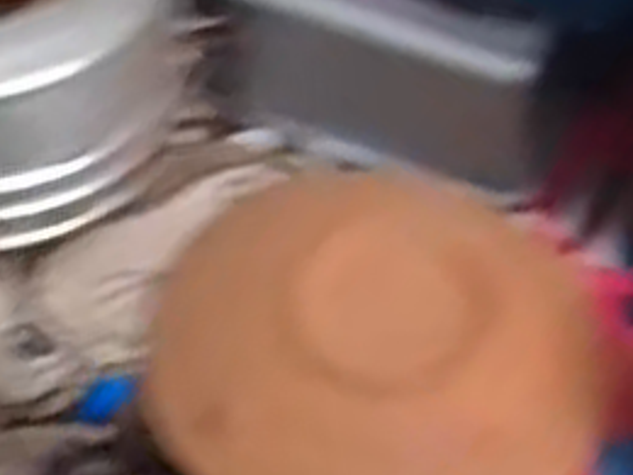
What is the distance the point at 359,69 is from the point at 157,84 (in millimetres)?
142

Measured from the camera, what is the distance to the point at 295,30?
129.3 centimetres

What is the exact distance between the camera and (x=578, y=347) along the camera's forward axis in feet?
4.02

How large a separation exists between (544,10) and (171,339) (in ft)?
1.07

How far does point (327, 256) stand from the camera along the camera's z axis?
1162 millimetres

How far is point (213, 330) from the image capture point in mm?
1166

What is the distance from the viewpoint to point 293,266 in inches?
45.65

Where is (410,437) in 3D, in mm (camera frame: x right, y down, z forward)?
(57, 121, 1138)

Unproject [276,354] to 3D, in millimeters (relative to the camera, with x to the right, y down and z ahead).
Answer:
(-24, 71, 1143)

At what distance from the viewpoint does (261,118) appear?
1.35 m

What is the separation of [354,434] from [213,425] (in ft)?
0.30

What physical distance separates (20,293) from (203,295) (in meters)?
0.13

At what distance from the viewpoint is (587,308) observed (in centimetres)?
125.7

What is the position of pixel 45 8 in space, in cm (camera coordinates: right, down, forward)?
(-17.3, -14.6, 118.4)

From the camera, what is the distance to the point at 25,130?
113.4cm

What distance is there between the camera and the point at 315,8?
1.27 m

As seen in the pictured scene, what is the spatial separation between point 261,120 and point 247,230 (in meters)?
0.19
